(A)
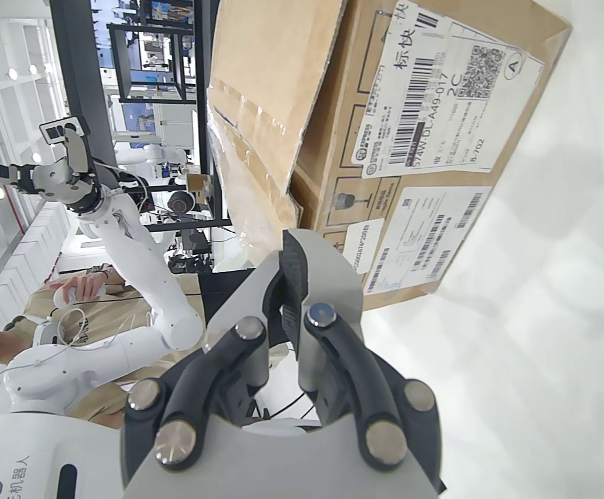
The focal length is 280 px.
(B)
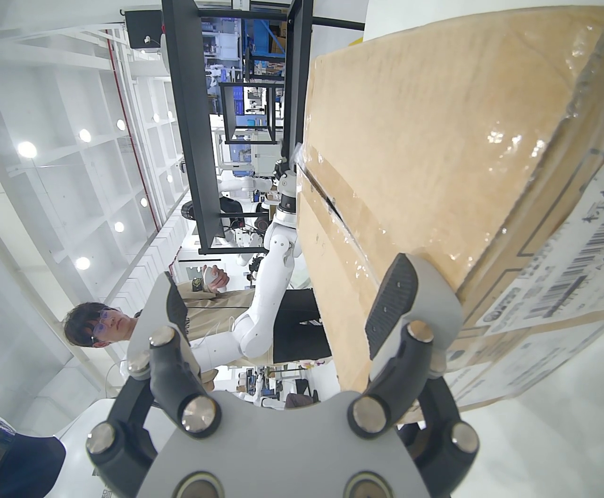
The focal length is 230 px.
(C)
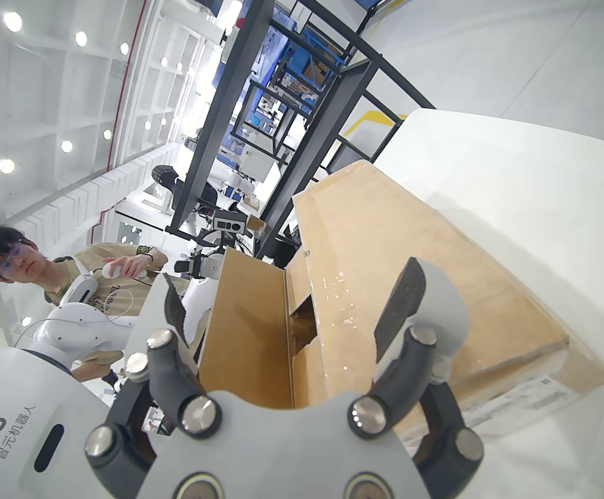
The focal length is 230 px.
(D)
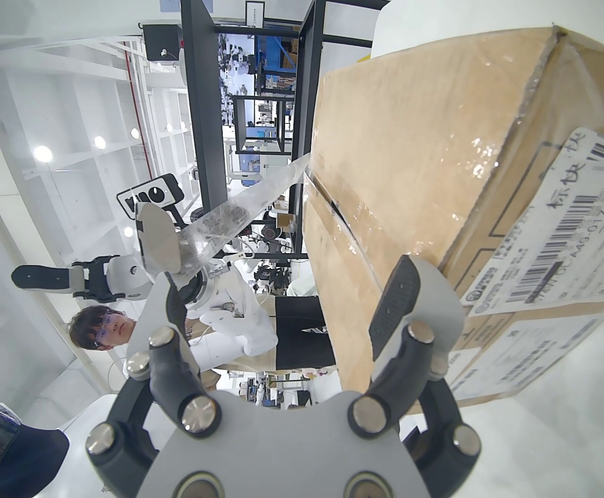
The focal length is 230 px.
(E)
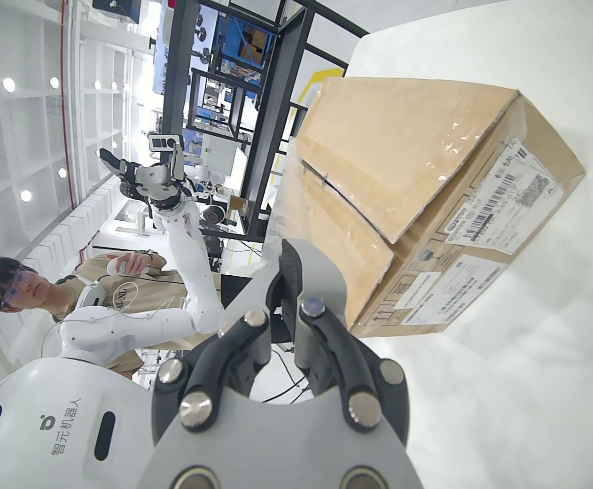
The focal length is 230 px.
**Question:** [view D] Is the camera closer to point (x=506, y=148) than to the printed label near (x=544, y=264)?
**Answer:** yes

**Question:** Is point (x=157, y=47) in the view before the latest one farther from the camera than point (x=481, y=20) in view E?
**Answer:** yes

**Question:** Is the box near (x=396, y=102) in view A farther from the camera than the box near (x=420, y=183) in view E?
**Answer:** no

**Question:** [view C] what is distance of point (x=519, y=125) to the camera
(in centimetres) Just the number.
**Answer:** 29.8

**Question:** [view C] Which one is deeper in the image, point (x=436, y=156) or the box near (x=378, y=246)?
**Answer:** point (x=436, y=156)

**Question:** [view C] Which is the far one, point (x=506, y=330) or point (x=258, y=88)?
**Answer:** point (x=258, y=88)

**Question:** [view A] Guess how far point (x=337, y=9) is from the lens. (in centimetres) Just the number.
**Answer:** 11.3

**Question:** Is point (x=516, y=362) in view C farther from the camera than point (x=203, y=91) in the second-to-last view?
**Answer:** no

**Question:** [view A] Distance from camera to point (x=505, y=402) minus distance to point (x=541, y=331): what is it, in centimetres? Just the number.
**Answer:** 3.3

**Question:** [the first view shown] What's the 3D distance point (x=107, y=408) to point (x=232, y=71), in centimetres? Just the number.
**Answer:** 94.4

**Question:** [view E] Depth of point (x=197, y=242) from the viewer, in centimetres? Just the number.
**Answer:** 56.5

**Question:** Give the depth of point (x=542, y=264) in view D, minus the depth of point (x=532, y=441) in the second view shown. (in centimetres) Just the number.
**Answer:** -8.1

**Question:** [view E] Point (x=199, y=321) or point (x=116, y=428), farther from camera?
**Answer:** point (x=199, y=321)

